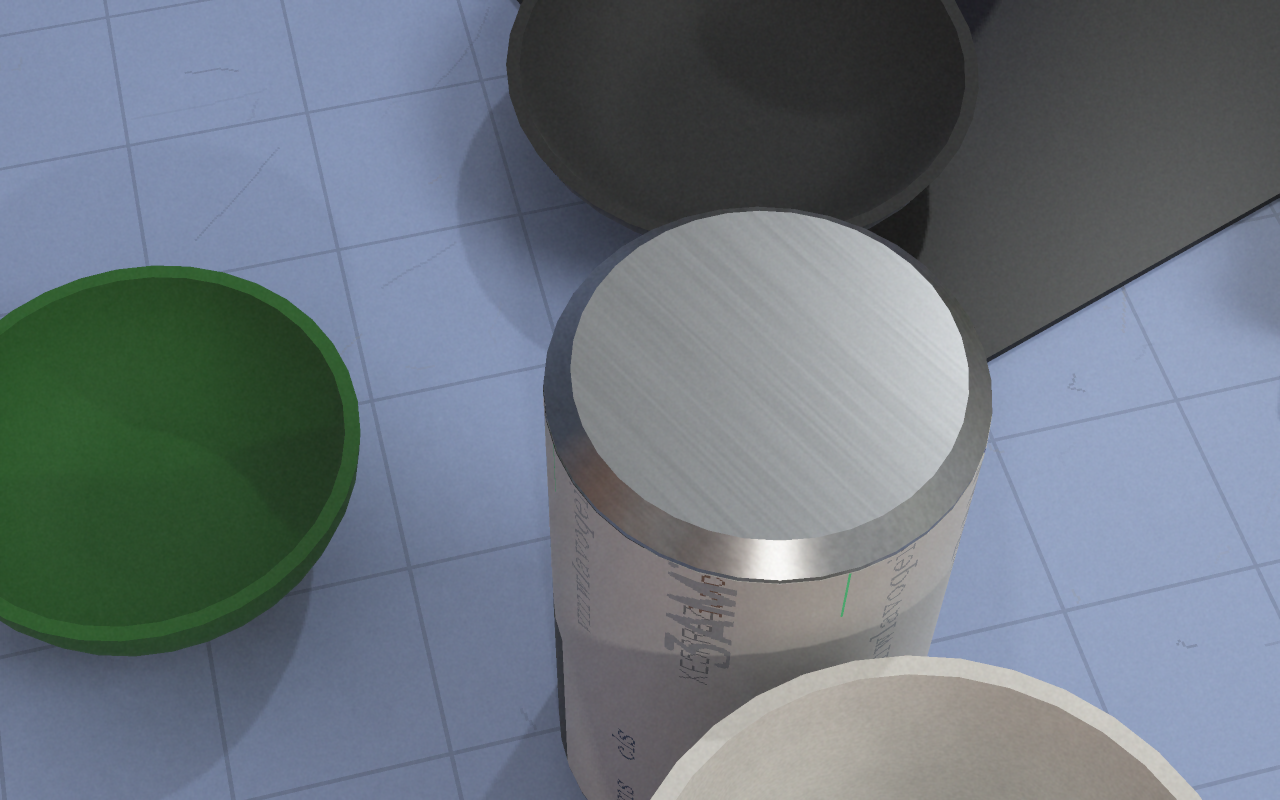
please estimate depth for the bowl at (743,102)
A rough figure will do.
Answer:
about 19 inches
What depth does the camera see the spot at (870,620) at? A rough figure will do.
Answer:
about 12 inches
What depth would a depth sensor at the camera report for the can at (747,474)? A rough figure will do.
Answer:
about 11 inches
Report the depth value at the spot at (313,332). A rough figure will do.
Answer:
about 16 inches
